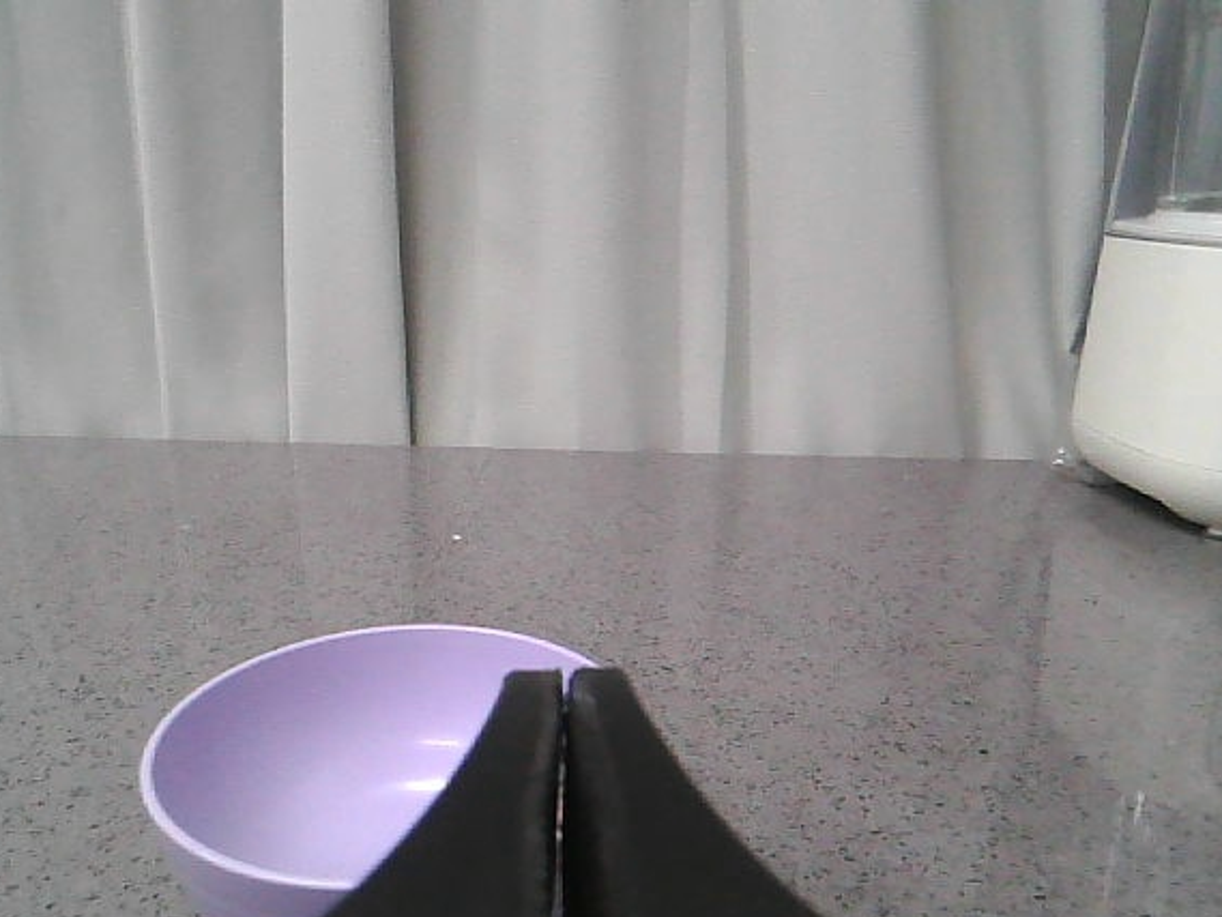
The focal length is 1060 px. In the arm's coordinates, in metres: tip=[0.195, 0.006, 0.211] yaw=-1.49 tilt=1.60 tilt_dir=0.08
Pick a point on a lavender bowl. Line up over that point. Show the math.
Lavender bowl: at (295, 767)
Going straight down, the gripper lands: below the image
Gap right in the image ≈ -0.076 m
Gap up in the image ≈ 0.180 m
Image right, in the arm's axes = (cos(yaw), sin(yaw)) = (cos(-1.49), sin(-1.49)) = (0.081, -0.997)
Image up, in the arm's axes = (-sin(yaw), cos(yaw)) = (0.997, 0.081)
Move = gap right × image right + gap up × image up = -0.076 × (0.081, -0.997) + 0.180 × (0.997, 0.081) = (0.173, 0.090) m
Target = tip + move = (0.195, 0.006) + (0.173, 0.090) = (0.368, 0.096) m
Distance to move = √(0.173² + 0.090²) = 0.195 m
Lined up before moving (within 0.02 m)? 0.195 ≥ 0.02, so no
